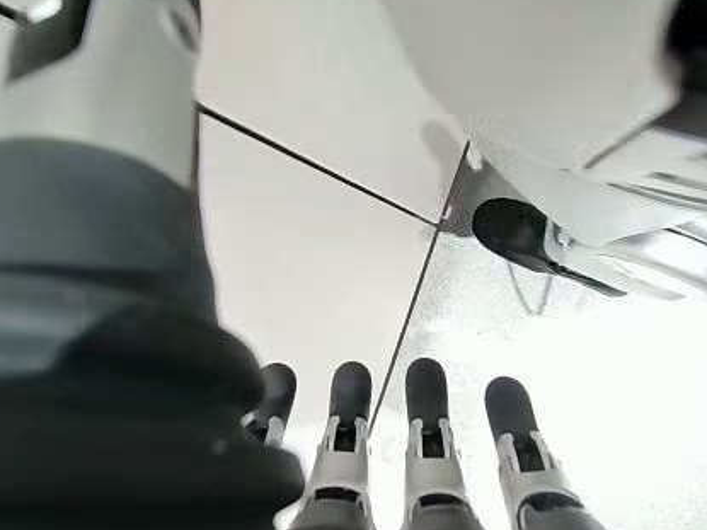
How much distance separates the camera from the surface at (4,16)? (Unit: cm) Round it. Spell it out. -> Fourteen centimetres.
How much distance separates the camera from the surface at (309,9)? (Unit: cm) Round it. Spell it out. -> Twenty-five centimetres.
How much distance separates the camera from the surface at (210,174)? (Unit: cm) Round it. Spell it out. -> Twenty-two centimetres.
